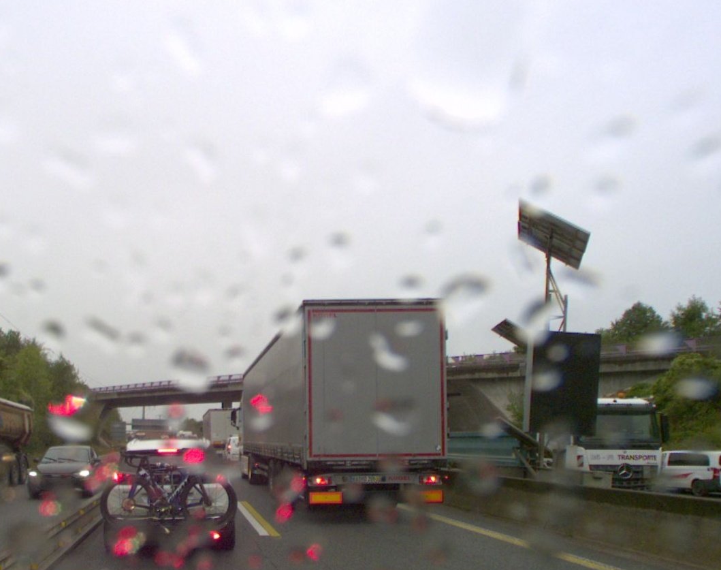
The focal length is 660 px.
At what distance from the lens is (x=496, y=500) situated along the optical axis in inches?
539

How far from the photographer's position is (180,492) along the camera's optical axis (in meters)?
7.49

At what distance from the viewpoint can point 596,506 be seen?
10.8 metres

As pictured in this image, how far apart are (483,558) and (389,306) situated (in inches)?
195

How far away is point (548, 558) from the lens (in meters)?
8.66

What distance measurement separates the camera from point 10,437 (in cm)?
2012

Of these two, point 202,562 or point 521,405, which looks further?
point 521,405

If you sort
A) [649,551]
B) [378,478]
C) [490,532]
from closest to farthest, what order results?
[649,551]
[490,532]
[378,478]

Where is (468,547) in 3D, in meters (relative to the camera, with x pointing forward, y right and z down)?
(9.23, 1.45, 3.54)

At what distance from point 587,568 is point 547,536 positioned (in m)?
2.46

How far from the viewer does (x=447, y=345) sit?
12468 mm

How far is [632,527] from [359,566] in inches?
167

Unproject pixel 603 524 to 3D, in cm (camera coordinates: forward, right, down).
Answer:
(1046, 345, 350)

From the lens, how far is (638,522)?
9.83 metres

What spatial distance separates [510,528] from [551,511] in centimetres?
77

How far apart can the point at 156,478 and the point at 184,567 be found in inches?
43.6

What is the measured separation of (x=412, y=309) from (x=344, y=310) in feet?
3.90

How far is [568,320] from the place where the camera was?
612 inches

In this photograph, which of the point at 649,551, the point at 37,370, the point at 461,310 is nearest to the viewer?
the point at 649,551

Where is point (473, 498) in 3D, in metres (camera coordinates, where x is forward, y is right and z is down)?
(14.56, 2.32, 4.48)

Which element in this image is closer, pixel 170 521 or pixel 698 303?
pixel 170 521

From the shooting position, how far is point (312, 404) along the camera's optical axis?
1163 centimetres
